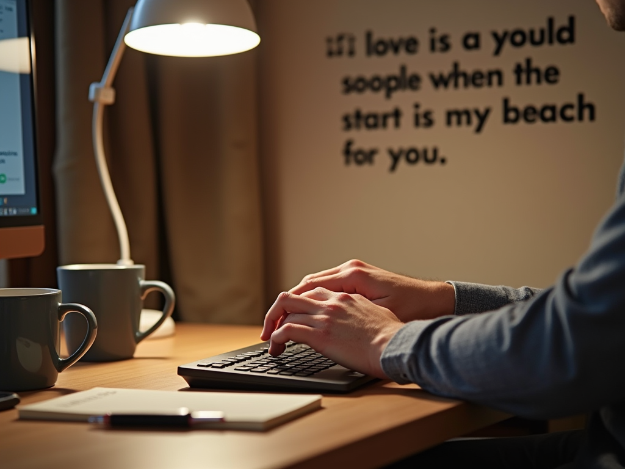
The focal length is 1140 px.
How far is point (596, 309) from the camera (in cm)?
89.4
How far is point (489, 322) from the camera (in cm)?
96.2
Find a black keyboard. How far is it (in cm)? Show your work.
Location: (271, 370)
Edges: (178, 368), (371, 378)
Apparent size = sqrt((371 - 178)^2 + (378 - 368)^2) = 193 px
True size: about 17.8 cm
Distance from the camera = focal length * true size / apparent size = 1140 * 17.8 / 193 = 105.1 cm
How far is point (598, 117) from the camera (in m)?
1.81
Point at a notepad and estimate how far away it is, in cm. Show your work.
Location: (175, 400)
Edges: (18, 408), (320, 405)
Apparent size = sqrt((320 - 18)^2 + (408 - 405)^2) = 302 px
True size: about 25.3 cm
Distance from the camera = focal length * true size / apparent size = 1140 * 25.3 / 302 = 95.5 cm
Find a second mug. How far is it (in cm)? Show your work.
Location: (110, 306)
Edges: (56, 269), (151, 333)
Apparent size = sqrt((151 - 56)^2 + (333 - 269)^2) = 115 px
True size: about 12.3 cm
Distance from the camera = focal length * true size / apparent size = 1140 * 12.3 / 115 = 121.9 cm
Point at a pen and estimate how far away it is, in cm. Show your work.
Location: (158, 419)
Edges: (88, 421), (224, 418)
Apparent size = sqrt((224 - 88)^2 + (421 - 418)^2) = 136 px
True size: about 10.8 cm
Distance from the camera = focal length * true size / apparent size = 1140 * 10.8 / 136 = 90.5 cm
